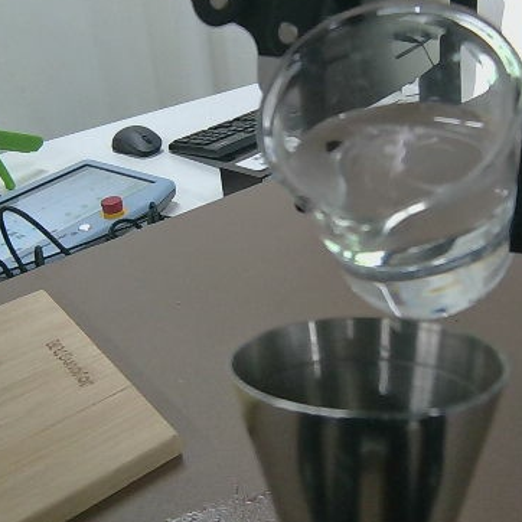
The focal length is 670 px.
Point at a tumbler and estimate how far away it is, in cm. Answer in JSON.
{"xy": [401, 160], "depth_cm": 14.4}
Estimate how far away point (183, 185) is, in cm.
108.3
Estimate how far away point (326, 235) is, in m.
0.156
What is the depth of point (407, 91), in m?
0.145
